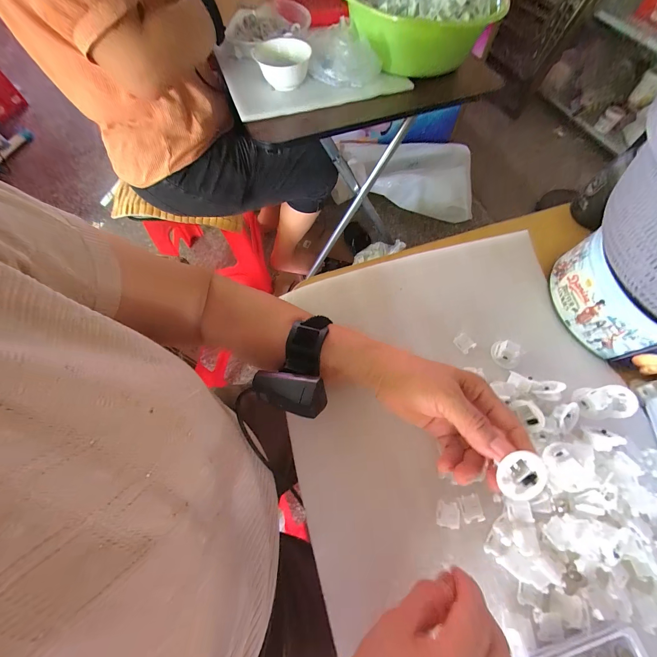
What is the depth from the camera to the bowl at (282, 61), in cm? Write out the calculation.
Opposite edges: (252, 54), (311, 54)
Real size parallel to the image plane: about 12.1 cm
Size in the image = 311 - 252 = 59 px
Focal length: about 280 px
Distance from the camera = focal length * real size / size in the image = 280 * 12.1 / 59 = 57.4 cm
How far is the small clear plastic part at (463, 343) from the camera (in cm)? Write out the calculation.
Opposite edges: (457, 335), (472, 349)
Real size parallel to the image plane: about 2.5 cm
Size in the image = sqrt((472 - 457)^2 + (349 - 335)^2) = 21 px
Distance from the camera = focal length * real size / size in the image = 280 * 2.5 / 21 = 33.3 cm
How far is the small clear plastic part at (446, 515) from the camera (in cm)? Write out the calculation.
Opposite edges: (450, 501), (450, 529)
Real size parallel to the image plane: about 2.6 cm
Size in the image = 529 - 501 = 28 px
Distance from the camera = focal length * real size / size in the image = 280 * 2.6 / 28 = 26.0 cm
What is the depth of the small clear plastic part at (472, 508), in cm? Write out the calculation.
Opposite edges: (470, 494), (478, 522)
Real size parallel to the image plane: about 2.8 cm
Size in the image = sqrt((478 - 470)^2 + (522 - 494)^2) = 29 px
Distance from the camera = focal length * real size / size in the image = 280 * 2.8 / 29 = 27.0 cm
